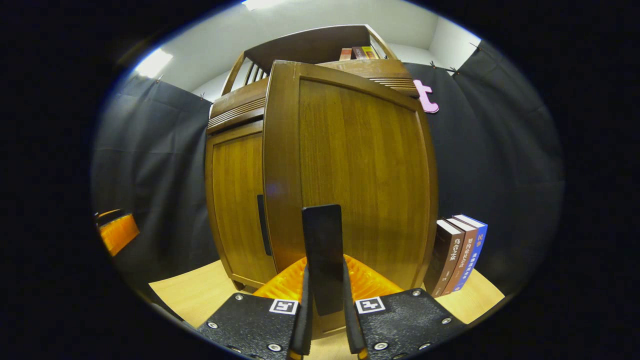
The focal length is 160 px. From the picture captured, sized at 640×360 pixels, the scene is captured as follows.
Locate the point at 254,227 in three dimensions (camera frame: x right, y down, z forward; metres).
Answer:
(-0.077, 0.057, 0.168)

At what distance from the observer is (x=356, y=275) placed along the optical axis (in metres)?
0.088

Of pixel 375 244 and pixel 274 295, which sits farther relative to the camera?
pixel 375 244

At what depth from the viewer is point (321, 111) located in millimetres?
115

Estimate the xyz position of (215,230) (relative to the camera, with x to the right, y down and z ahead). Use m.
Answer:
(-0.156, 0.078, 0.190)

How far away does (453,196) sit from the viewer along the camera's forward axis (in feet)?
1.046

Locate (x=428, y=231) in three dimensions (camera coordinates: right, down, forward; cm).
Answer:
(11.8, 5.9, 14.1)

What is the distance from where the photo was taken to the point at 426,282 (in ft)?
0.531

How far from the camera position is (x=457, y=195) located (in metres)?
0.316

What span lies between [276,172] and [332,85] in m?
0.099

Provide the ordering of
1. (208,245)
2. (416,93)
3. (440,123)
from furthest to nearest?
(208,245), (440,123), (416,93)

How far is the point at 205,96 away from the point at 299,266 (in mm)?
937

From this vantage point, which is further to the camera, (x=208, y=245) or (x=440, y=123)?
(x=208, y=245)

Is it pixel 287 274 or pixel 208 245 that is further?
pixel 208 245

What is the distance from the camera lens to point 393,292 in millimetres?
60

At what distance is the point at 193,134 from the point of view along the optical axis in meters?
0.471

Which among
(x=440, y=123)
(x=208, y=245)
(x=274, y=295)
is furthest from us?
(x=208, y=245)

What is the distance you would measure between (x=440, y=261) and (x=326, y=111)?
23.0 cm

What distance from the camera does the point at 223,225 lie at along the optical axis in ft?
0.608

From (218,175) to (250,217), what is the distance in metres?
0.084

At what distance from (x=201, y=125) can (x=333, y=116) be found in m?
0.688

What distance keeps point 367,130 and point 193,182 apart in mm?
647

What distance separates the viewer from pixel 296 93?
0.345ft
